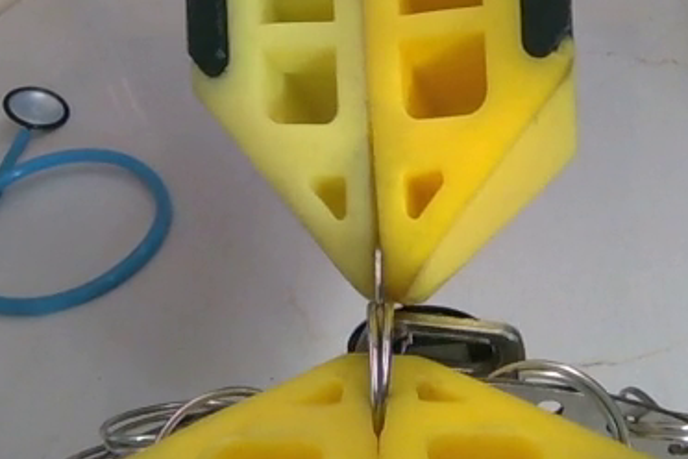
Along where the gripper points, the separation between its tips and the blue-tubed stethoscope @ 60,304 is 23 cm.
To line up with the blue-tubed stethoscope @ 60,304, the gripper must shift left.
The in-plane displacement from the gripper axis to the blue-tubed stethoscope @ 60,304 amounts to 17 cm left and 18 cm down.
